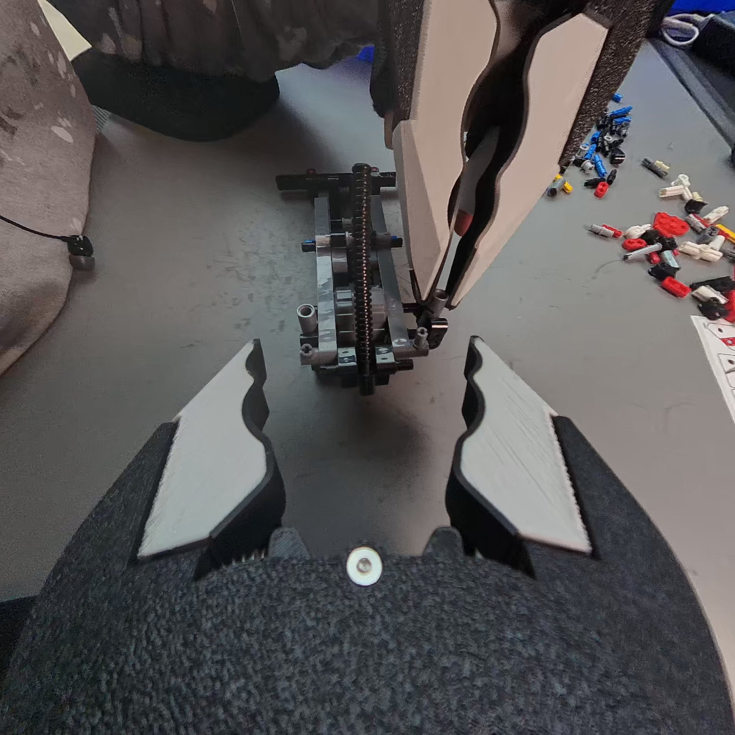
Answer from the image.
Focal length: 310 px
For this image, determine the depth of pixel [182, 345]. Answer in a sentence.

The estimated depth of pixel [182, 345] from the camera is 18.9 cm.

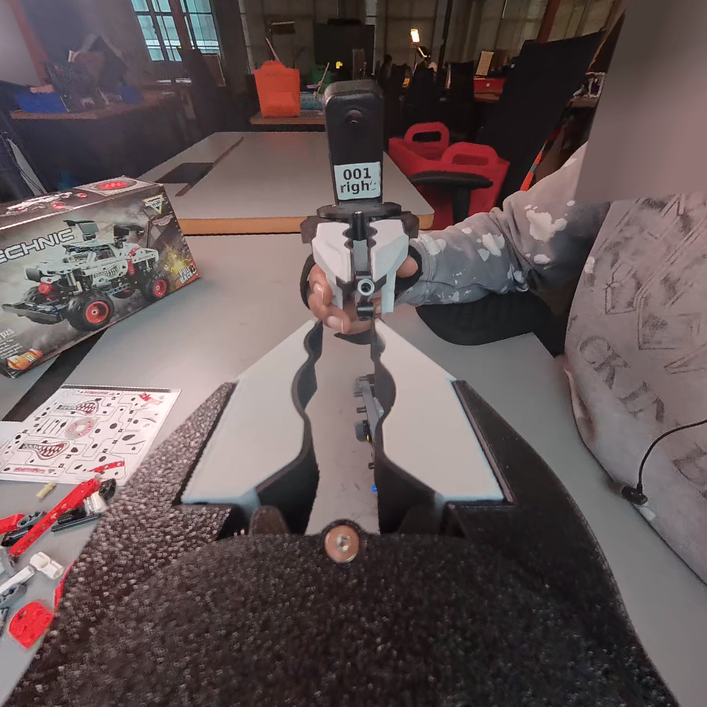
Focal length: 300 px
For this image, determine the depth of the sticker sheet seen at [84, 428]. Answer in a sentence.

The estimated depth of the sticker sheet seen at [84, 428] from the camera is 29.2 cm.

